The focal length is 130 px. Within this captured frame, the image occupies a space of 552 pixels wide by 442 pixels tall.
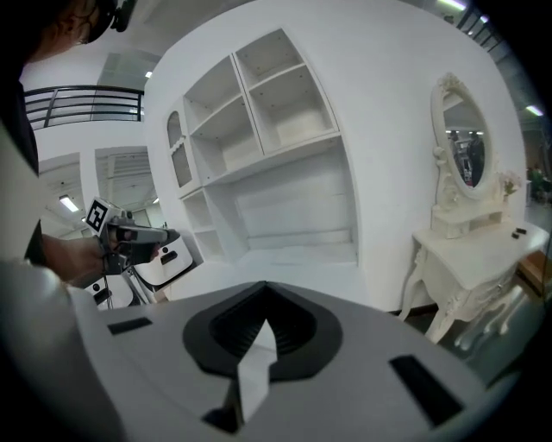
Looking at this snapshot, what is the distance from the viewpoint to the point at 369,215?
23.11 inches

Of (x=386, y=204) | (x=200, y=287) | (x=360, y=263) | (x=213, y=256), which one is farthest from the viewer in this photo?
(x=213, y=256)

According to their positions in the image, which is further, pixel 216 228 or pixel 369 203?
pixel 216 228

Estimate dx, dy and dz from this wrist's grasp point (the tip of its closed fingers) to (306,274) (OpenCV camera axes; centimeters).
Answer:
(16.4, 18.0, 42.9)

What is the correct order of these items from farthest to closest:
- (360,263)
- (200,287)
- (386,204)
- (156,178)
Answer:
(156,178) → (200,287) → (386,204) → (360,263)

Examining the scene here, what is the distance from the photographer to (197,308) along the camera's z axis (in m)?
0.062

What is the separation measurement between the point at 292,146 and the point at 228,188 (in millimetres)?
560

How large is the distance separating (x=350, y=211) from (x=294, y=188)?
32.6 cm

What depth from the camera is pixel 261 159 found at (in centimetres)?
49.2

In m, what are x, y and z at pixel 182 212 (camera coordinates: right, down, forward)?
(-0.950, -0.086, 1.244)

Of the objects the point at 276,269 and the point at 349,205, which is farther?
the point at 276,269

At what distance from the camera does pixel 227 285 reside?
0.591 m

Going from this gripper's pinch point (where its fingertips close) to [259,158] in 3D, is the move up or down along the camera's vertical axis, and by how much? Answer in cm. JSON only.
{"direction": "up", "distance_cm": 30.5}

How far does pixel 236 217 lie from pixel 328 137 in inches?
28.27

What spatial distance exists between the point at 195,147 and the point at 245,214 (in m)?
0.542

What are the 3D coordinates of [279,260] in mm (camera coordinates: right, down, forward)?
(45, 216, 693)

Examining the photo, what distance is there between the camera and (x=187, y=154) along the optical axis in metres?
0.636

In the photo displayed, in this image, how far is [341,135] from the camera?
34.9 centimetres

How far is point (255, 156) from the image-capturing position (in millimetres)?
740

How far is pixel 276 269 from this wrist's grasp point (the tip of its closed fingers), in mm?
561

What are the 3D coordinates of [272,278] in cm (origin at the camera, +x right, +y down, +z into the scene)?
(1.0, 26.5, 56.9)

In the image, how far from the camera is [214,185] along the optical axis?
2.438 feet

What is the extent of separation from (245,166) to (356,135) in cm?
55.3

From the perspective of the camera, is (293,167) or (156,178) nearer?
(293,167)

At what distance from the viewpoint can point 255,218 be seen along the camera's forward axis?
899mm

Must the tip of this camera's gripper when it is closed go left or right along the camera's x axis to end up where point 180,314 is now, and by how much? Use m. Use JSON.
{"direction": "left", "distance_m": 0.041}

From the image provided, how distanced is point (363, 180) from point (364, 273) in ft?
1.422
